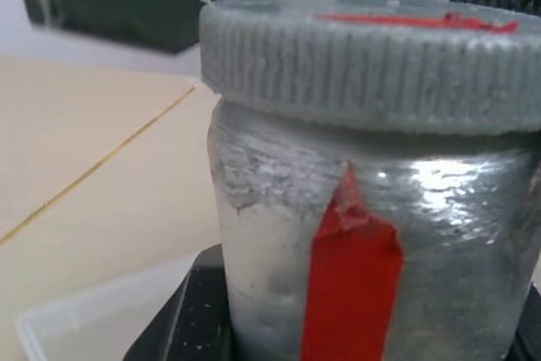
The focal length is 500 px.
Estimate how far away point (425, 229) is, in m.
0.055
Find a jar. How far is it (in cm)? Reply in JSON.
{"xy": [377, 297], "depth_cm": 5.5}
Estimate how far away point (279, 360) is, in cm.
6.4
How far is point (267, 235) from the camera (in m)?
0.059
